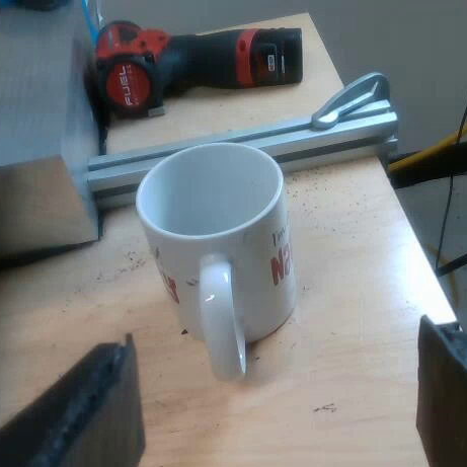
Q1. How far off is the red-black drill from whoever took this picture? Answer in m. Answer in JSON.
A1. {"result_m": 0.565}

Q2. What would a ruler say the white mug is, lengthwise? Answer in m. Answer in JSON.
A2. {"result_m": 0.121}

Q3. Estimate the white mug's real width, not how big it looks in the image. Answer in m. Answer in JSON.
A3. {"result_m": 0.076}

